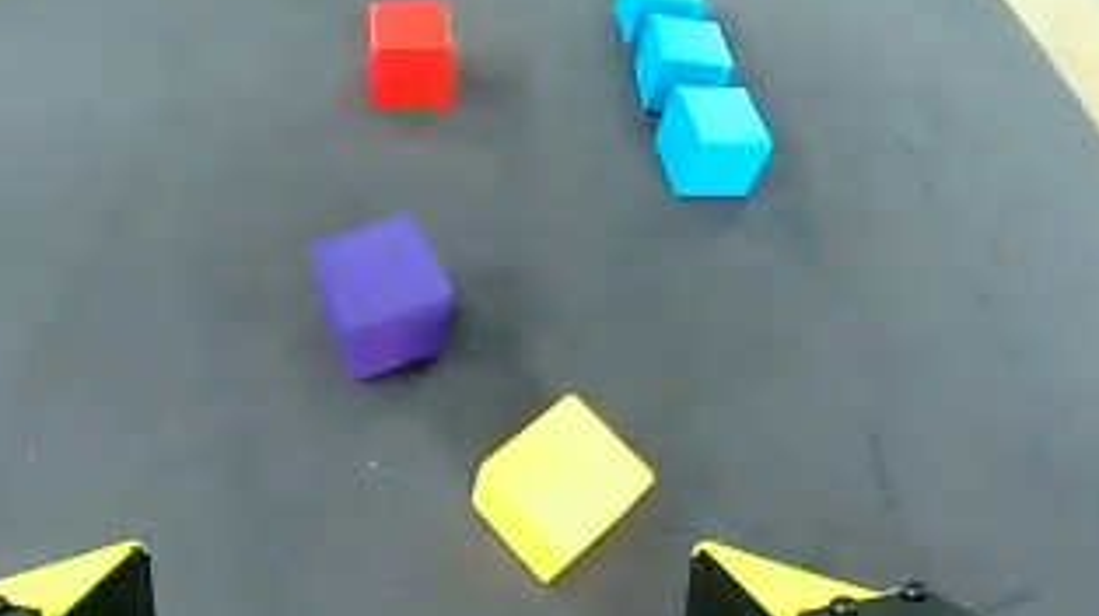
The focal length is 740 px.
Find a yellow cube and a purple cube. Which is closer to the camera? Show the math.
Yellow cube: pixel (568, 477), depth ≈ 16.5 cm
Purple cube: pixel (390, 295), depth ≈ 19.1 cm
Comparison: 16.5 < 19.1
Closer: yellow cube
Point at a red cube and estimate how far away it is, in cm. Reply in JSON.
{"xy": [411, 33], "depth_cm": 25.6}
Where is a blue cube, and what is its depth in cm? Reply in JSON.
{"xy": [715, 145], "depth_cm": 23.6}
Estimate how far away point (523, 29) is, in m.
0.309
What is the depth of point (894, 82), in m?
0.315
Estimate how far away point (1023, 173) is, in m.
0.288
